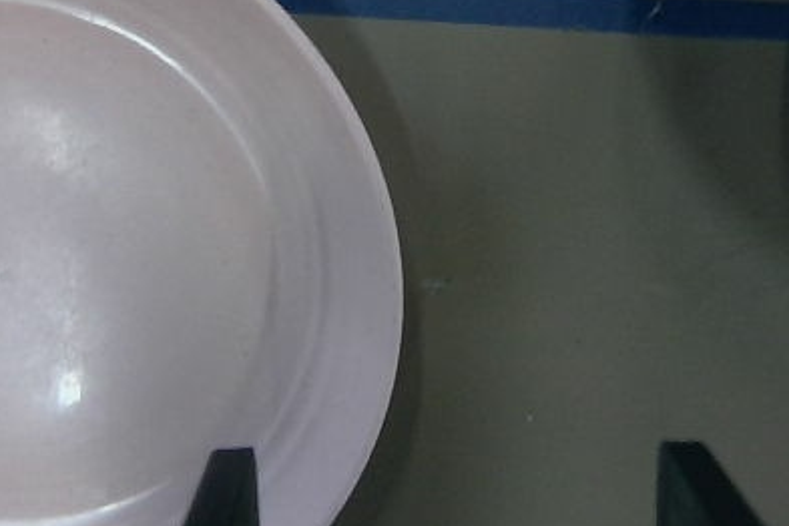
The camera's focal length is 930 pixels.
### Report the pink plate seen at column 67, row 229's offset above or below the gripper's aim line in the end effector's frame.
Up: 1.2 in

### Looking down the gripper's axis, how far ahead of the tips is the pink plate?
3.1 in

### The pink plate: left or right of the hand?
Left

